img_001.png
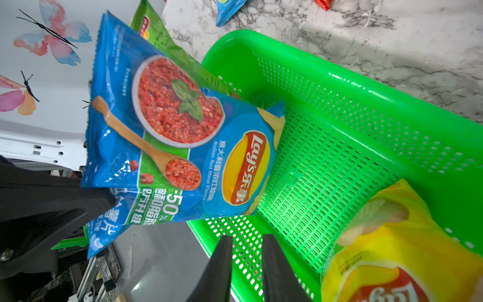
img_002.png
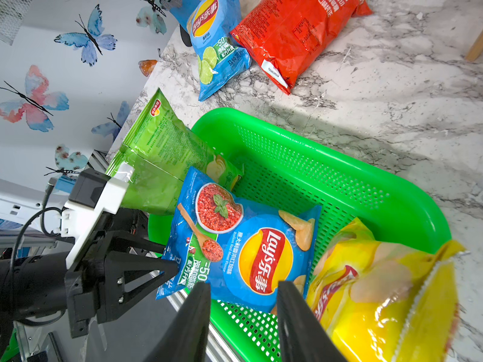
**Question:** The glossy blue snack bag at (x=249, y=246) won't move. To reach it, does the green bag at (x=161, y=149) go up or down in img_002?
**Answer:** down

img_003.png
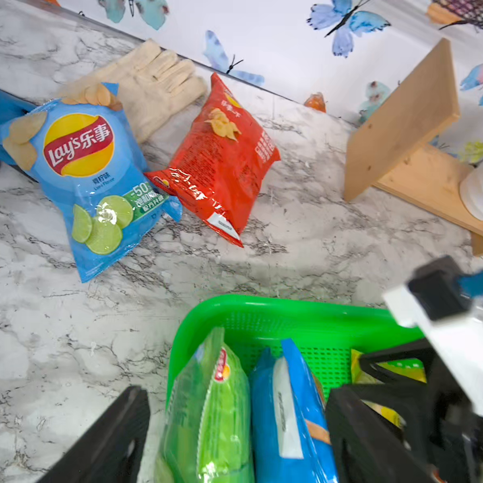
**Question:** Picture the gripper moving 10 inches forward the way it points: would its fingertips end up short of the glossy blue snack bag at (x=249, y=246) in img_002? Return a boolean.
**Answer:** false

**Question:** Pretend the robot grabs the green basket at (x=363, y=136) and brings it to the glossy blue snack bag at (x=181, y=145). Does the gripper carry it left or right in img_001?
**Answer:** left

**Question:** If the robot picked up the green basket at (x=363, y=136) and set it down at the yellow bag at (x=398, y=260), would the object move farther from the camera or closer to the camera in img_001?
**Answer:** closer

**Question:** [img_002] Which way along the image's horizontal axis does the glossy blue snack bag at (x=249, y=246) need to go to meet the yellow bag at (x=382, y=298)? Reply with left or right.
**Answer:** right

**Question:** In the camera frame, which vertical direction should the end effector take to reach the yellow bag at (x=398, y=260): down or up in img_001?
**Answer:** down

